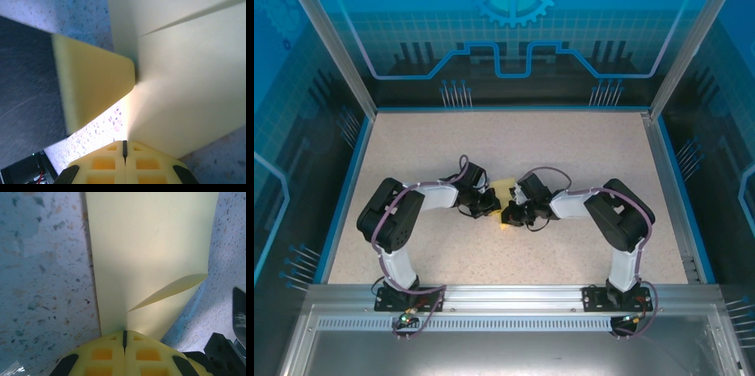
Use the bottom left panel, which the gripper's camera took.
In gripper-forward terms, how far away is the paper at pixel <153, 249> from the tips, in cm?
1.5 centimeters along the approach axis.
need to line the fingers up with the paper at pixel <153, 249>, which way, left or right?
That's right.
